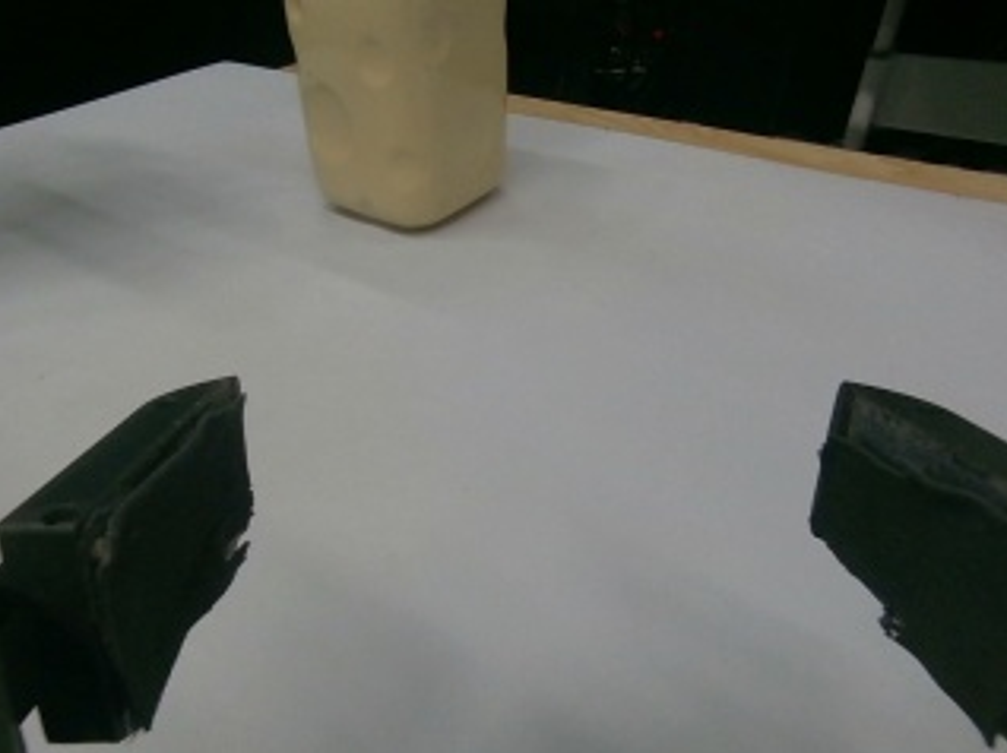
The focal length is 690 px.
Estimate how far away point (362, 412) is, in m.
0.240
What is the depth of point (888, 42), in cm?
136.4
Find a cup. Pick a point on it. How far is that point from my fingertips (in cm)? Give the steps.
Where the fingertips would meet: at (515, 432), depth ≈ 11.2 cm
Cup: at (403, 102), depth ≈ 29.9 cm
Forward = object depth - fingertip depth = 29.9 - 11.2 = 18.7 cm
Right of the fingertips ≈ -3.3 cm
Down from the fingertips ≈ -13.0 cm
Total distance = √(forward² + right² + down²) = √(18.7² + (-3.3)² + (-13.0)²) = 23.0 cm
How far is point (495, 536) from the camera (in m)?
0.196
